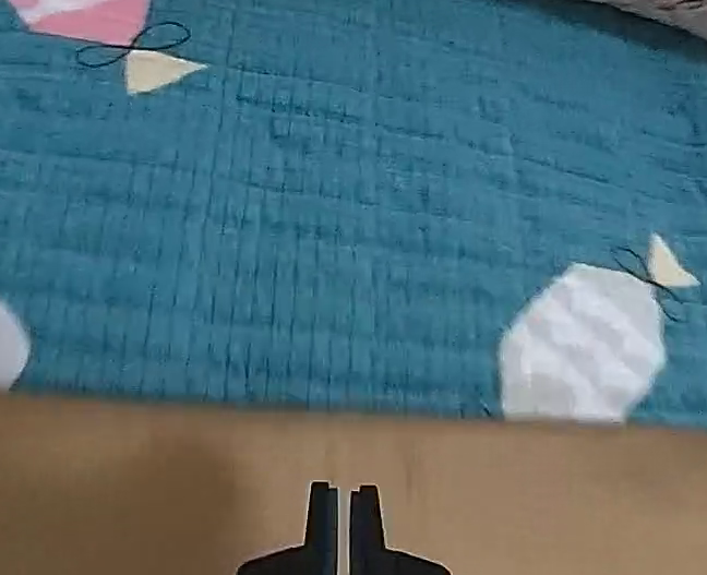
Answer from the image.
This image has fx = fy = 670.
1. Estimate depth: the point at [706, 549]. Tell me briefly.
Looking through the camera, the point at [706, 549] is about 21.5 centimeters away.
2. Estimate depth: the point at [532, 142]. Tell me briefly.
Looking through the camera, the point at [532, 142] is about 29.6 centimeters away.
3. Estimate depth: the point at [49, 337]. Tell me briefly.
Looking through the camera, the point at [49, 337] is about 21.0 centimeters away.
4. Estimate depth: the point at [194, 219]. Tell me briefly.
Looking through the camera, the point at [194, 219] is about 23.9 centimeters away.
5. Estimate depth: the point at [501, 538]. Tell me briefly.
Looking through the camera, the point at [501, 538] is about 20.2 centimeters away.
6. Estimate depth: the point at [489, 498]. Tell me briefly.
Looking through the camera, the point at [489, 498] is about 20.7 centimeters away.
